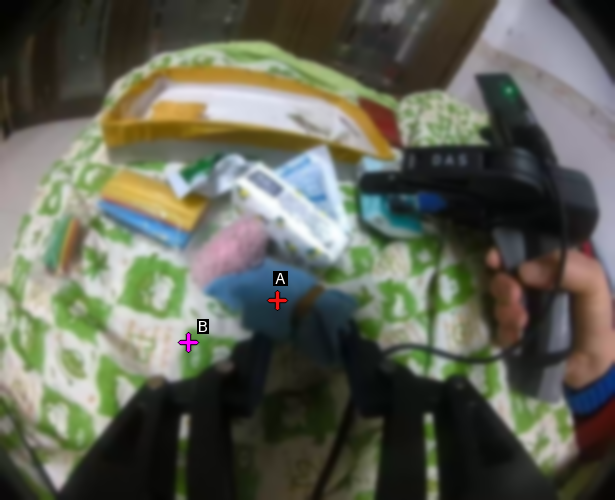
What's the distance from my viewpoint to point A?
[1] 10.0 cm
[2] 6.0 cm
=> [1] 10.0 cm
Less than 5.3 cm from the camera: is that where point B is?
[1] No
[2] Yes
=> [1] No
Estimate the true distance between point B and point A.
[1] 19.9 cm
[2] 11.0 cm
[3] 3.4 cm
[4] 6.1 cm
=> [4] 6.1 cm
